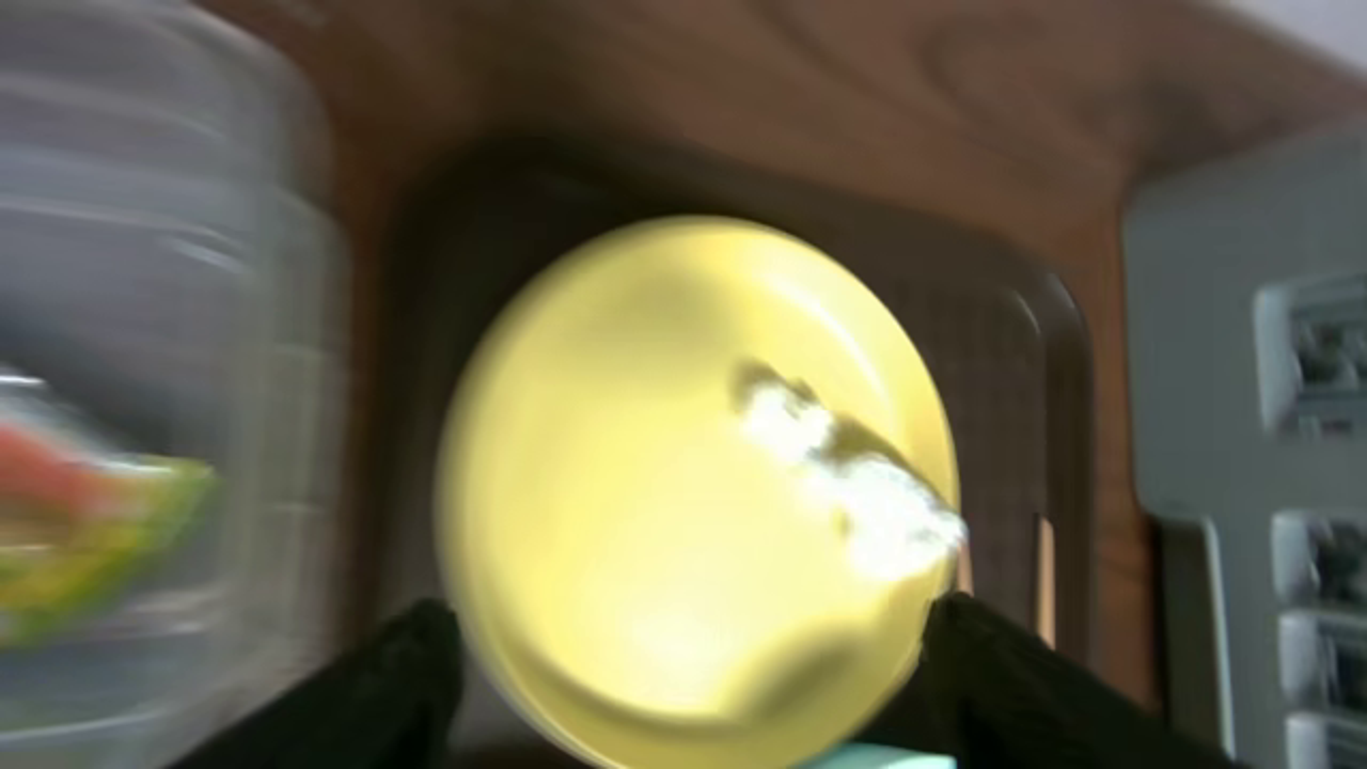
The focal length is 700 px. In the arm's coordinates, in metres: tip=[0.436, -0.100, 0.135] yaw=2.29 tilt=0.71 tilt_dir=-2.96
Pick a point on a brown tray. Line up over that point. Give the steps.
Brown tray: pixel (528, 193)
Going straight down, the gripper lands at: (510, 546)
Offset right in the picture ≈ 0.001 m
Offset up in the picture ≈ 0.118 m
Picture right, in the arm's axes = (cos(yaw), sin(yaw)) = (cos(2.29), sin(2.29)) = (-0.659, 0.752)
Picture up, in the arm's axes = (-sin(yaw), cos(yaw)) = (-0.752, -0.659)
Move = offset right × picture right + offset up × picture up = 0.001 × (-0.659, 0.752) + 0.118 × (-0.752, -0.659) = (-0.089, -0.077) m
Goal = tip + move = (0.436, -0.100) + (-0.089, -0.077) = (0.347, -0.177) m
Length of the move = √((-0.089)² + (-0.077)²) = 0.118 m
Lined up already (within 0.02 m)? 0.118 ≥ 0.02, so no
